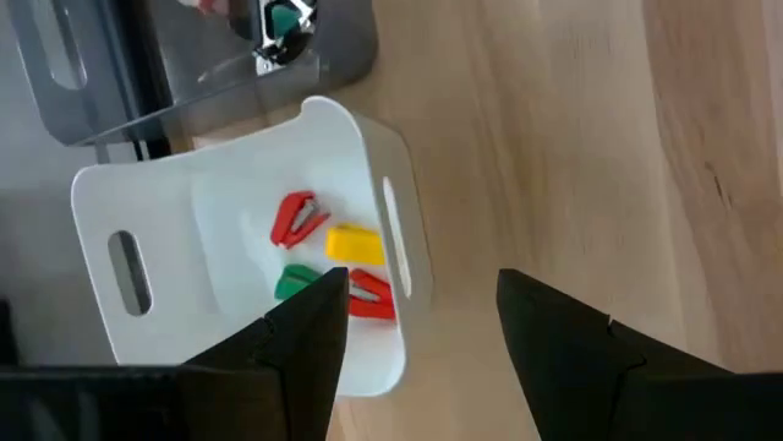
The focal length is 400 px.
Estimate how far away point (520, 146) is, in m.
0.215
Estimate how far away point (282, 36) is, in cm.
21.6
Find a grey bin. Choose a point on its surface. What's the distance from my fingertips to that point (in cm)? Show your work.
Where the fingertips would meet: pixel (431, 293), depth ≈ 11.0 cm
Grey bin: pixel (142, 44), depth ≈ 28.4 cm
Forward = object depth - fingertip depth = 28.4 - 11.0 = 17.4 cm
Right of the fingertips ≈ -19.3 cm
Down from the fingertips ≈ -14.9 cm
Total distance = sqrt(forward^2 + right^2 + down^2) = sqrt(17.4^2 + (-19.3)^2 + (-14.9)^2) = 30.0 cm
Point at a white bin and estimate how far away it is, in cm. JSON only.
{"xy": [193, 201], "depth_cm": 29.4}
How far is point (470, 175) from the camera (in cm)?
22.7
